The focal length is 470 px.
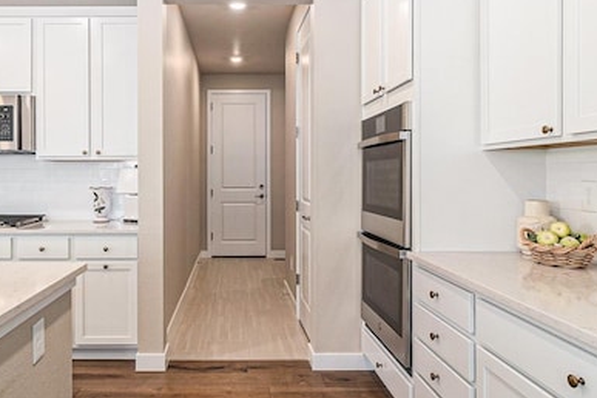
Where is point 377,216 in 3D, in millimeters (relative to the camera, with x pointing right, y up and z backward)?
(408, -93, -2644)

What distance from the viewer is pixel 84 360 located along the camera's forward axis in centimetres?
303

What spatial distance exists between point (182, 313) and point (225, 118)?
356 cm

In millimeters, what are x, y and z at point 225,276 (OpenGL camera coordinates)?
(-898, -938, -5684)

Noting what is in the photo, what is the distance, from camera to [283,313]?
4214 mm

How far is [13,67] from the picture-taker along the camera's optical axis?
3060 mm

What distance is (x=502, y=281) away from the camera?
168 centimetres

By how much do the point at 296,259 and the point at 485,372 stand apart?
248cm

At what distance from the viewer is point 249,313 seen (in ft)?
13.7

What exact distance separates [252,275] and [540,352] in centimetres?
464

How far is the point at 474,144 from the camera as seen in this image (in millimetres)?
2269

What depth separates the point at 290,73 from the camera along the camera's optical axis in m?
4.59

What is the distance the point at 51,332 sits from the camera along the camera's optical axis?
1.53m

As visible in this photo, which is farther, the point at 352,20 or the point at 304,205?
the point at 304,205

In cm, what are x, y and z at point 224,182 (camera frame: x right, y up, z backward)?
(-112, 24, -692)

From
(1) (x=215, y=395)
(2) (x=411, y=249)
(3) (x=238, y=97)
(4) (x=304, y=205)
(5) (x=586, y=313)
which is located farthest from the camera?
(3) (x=238, y=97)

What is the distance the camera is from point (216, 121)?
6.83 m

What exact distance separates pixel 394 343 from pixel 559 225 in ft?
2.91

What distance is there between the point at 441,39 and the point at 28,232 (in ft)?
8.63

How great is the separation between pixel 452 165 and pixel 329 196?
0.91 m

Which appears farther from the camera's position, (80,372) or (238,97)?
(238,97)

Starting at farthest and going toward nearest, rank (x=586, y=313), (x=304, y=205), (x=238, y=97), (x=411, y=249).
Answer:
(x=238, y=97)
(x=304, y=205)
(x=411, y=249)
(x=586, y=313)

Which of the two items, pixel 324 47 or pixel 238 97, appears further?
pixel 238 97
